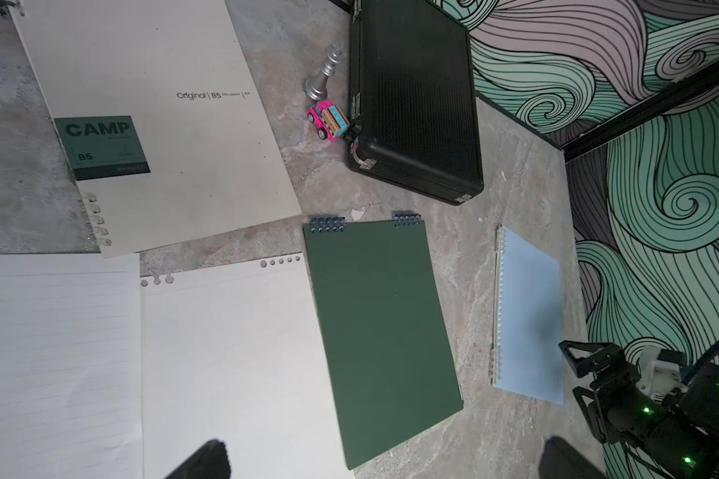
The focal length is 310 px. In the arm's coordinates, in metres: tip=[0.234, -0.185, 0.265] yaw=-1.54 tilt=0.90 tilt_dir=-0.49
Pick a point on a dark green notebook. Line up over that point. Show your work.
Dark green notebook: at (391, 363)
Where the gripper would land: (242, 394)
Error right in the image ≈ 0.173 m
Error up in the image ≈ 0.027 m
Image right, in the arm's axes = (cos(yaw), sin(yaw)) = (cos(-1.54), sin(-1.54)) = (0.031, -1.000)
Image up, in the arm's axes = (-sin(yaw), cos(yaw)) = (1.000, 0.031)
Move = error right × image right + error up × image up = 0.173 × (0.031, -1.000) + 0.027 × (1.000, 0.031) = (0.032, -0.172) m
Target = tip + move = (0.234, -0.185) + (0.032, -0.172) = (0.266, -0.357) m
Distance to move = √(0.032² + (-0.172)²) = 0.175 m
Lined up before the move (within 0.02 m)? 0.175 ≥ 0.02, so no
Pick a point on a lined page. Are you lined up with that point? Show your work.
Lined page: at (235, 359)
Where the gripper would land: (242, 394)
Error right in the image ≈ -0.009 m
Error up in the image ≈ 0.030 m
Image right, in the arm's axes = (cos(yaw), sin(yaw)) = (cos(-1.54), sin(-1.54)) = (0.031, -1.000)
Image up, in the arm's axes = (-sin(yaw), cos(yaw)) = (1.000, 0.031)
Move = error right × image right + error up × image up = -0.009 × (0.031, -1.000) + 0.030 × (1.000, 0.031) = (0.030, 0.010) m
Target = tip + move = (0.234, -0.185) + (0.030, 0.010) = (0.264, -0.175) m
Distance to move = √(0.030² + 0.010²) = 0.032 m
Lined up (within 0.02 m)? 0.032 ≥ 0.02, so no
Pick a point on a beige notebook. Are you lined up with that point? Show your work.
Beige notebook: at (138, 61)
Where the gripper would land: (242, 394)
Error right in the image ≈ -0.130 m
Error up in the image ≈ 0.300 m
Image right, in the arm's axes = (cos(yaw), sin(yaw)) = (cos(-1.54), sin(-1.54)) = (0.031, -1.000)
Image up, in the arm's axes = (-sin(yaw), cos(yaw)) = (1.000, 0.031)
Move = error right × image right + error up × image up = -0.130 × (0.031, -1.000) + 0.300 × (1.000, 0.031) = (0.296, 0.139) m
Target = tip + move = (0.234, -0.185) + (0.296, 0.139) = (0.530, -0.046) m
Distance to move = √(0.296² + 0.139²) = 0.327 m
Lined up (within 0.02 m)? 0.327 ≥ 0.02, so no
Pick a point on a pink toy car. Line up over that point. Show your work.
Pink toy car: at (328, 118)
Where the gripper would land: (242, 394)
Error right in the image ≈ 0.061 m
Error up in the image ≈ 0.300 m
Image right, in the arm's axes = (cos(yaw), sin(yaw)) = (cos(-1.54), sin(-1.54)) = (0.031, -1.000)
Image up, in the arm's axes = (-sin(yaw), cos(yaw)) = (1.000, 0.031)
Move = error right × image right + error up × image up = 0.061 × (0.031, -1.000) + 0.300 × (1.000, 0.031) = (0.302, -0.052) m
Target = tip + move = (0.234, -0.185) + (0.302, -0.052) = (0.536, -0.237) m
Distance to move = √(0.302² + (-0.052)²) = 0.306 m
Lined up before the move (within 0.02 m)? 0.306 ≥ 0.02, so no
